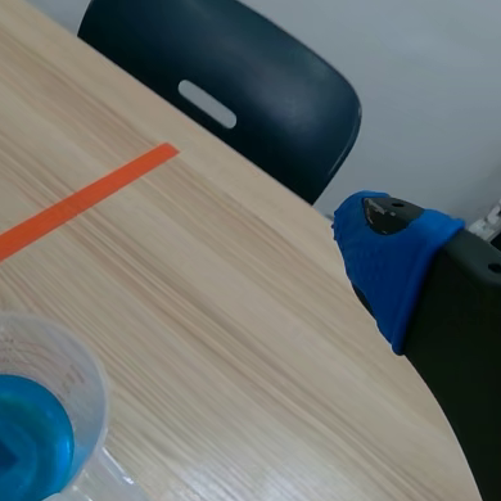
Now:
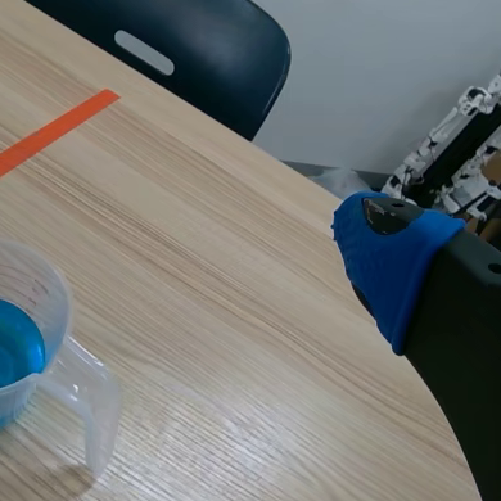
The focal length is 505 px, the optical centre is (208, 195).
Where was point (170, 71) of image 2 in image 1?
[232, 125]
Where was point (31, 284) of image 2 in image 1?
[66, 369]
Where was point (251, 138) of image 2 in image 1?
[313, 201]
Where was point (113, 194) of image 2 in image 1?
[164, 259]
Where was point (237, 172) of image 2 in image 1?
[298, 241]
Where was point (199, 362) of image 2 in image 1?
[246, 467]
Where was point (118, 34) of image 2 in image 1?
[182, 83]
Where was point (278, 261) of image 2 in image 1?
[340, 347]
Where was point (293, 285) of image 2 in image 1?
[356, 378]
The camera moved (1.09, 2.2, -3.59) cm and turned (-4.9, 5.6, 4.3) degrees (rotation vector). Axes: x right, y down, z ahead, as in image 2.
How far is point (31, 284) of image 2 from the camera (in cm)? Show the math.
Match in image 1: (66, 369)
Lens distortion: small
With the camera's turn undone = (66, 369) rotated by (4.9, -5.6, -4.3) degrees = (28, 339)
Parallax in y = 339 - 284 = 55 px
Pixels from centre = 339 - 195 = 144 px
Depth = (focal length * move down - pixels from centre * move ahead) / parallax = (505 * 2.2 - 144 * (-3.59)) / 55 = (1111 - (-516.96)) / 55 = 1627.96 / 55 = 29.6 cm
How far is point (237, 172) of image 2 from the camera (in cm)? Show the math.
Match in image 1: (298, 241)
Lens distortion: small
With the camera's turn undone = (298, 241) rotated by (4.9, -5.6, -4.3) degrees = (249, 192)
Parallax in y = 192 - 172 = 20 px
Pixels from centre = 192 - 195 = -3 px
Depth = (focal length * move down - pixels from centre * move ahead) / parallax = (505 * 2.2 - (-3) * (-3.59)) / 20 = (1111 - 10.77) / 20 = 1100.23 / 20 = 55.0 cm
